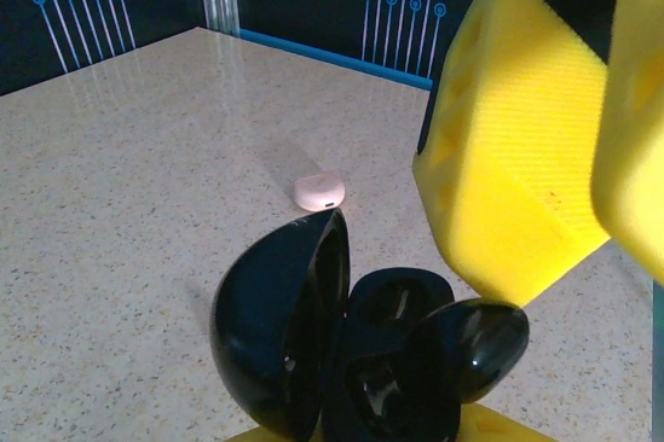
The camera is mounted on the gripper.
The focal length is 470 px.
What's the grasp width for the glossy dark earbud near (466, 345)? 0.6 in.
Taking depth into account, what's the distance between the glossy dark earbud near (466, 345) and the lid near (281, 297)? 1.0 in.
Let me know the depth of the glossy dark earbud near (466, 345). 2.5 in.
